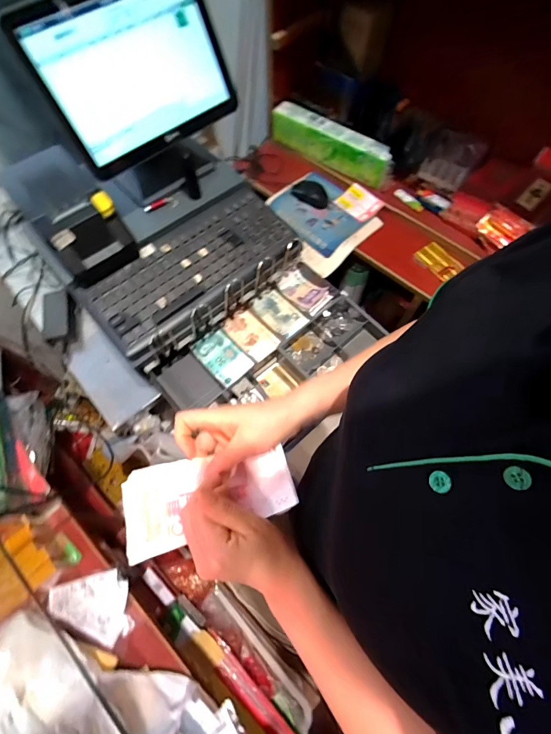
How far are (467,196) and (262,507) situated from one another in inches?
30.84

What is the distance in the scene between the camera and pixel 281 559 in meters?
0.29

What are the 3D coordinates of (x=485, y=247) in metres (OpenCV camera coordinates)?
(0.452, -0.258, 0.748)

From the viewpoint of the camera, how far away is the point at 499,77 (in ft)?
3.19

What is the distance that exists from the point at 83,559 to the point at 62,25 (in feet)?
2.50

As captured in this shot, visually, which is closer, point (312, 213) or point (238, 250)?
point (238, 250)

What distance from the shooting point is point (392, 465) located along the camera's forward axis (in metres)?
0.23

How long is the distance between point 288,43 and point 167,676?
1.19 meters

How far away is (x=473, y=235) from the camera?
75.6 centimetres

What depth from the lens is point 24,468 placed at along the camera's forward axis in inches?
23.16

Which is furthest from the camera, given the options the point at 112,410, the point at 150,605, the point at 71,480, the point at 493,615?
the point at 71,480

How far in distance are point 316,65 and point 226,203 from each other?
1.575 feet

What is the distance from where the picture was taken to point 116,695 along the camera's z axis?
454mm

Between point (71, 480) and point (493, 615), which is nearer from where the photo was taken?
point (493, 615)

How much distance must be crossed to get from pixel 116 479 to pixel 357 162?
43.51 inches

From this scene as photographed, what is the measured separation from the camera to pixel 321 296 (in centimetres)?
68.7

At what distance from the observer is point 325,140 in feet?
2.76

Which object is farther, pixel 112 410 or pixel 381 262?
pixel 381 262

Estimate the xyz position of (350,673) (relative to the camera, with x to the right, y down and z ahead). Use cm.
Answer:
(5.8, 23.5, 26.7)

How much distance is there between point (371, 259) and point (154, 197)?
0.47 meters

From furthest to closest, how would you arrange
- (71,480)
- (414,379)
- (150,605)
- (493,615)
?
(71,480)
(150,605)
(414,379)
(493,615)

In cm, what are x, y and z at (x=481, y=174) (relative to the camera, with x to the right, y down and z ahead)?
(45.3, -42.5, 76.7)

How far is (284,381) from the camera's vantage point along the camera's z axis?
641 mm
